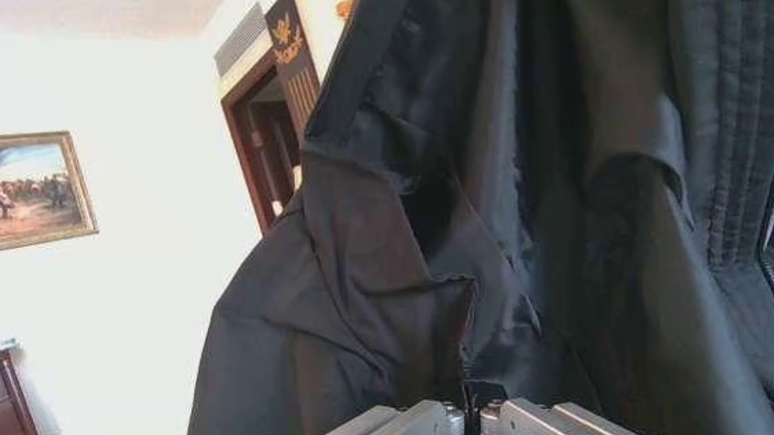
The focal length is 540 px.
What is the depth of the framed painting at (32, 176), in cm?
303.7
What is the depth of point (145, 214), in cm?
337.5
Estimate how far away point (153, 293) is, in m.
3.344
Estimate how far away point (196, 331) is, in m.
3.474
